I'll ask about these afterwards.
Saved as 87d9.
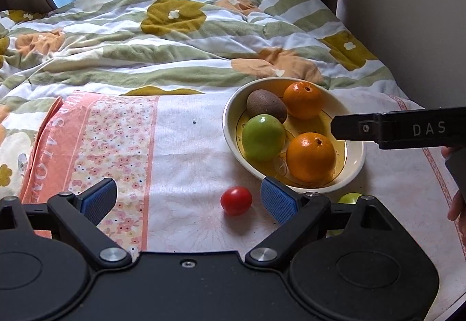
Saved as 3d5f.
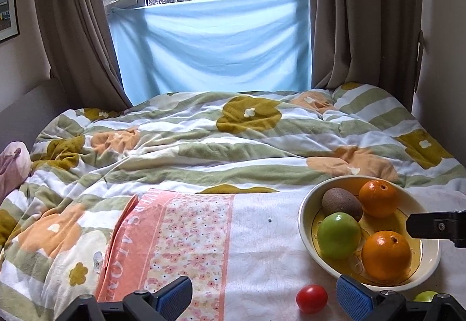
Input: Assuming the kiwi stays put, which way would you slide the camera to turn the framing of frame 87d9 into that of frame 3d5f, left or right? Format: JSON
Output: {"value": "left"}
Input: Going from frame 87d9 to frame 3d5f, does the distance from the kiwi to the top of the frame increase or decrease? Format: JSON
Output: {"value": "increase"}
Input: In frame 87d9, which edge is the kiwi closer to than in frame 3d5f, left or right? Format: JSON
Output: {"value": "left"}
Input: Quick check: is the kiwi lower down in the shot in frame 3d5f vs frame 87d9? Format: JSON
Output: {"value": "yes"}
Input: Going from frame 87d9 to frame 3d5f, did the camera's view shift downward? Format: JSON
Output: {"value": "no"}
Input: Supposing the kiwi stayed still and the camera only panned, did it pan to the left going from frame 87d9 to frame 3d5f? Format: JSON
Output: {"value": "yes"}
